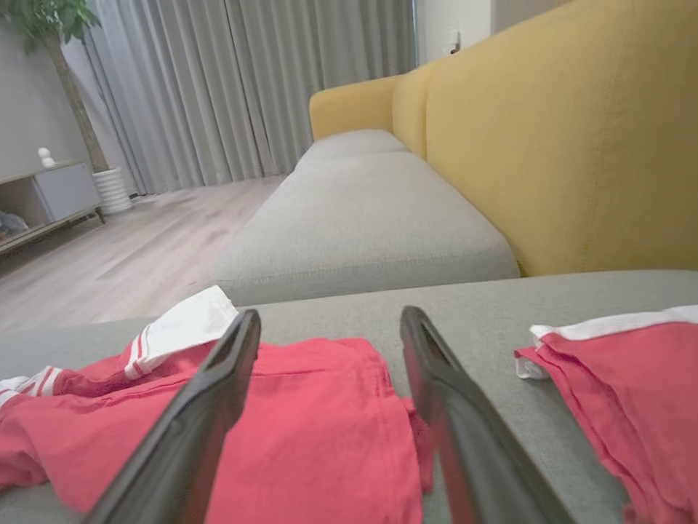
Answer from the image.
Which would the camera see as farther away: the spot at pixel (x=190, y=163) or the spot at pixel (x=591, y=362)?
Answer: The spot at pixel (x=190, y=163)
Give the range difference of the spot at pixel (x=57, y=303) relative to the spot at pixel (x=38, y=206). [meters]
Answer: -0.76 m
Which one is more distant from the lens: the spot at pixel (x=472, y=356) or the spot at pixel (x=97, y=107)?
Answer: The spot at pixel (x=97, y=107)
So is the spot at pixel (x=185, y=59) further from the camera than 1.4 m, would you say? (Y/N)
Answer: Y
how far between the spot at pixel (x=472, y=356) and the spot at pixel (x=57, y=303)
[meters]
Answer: 1.79 m
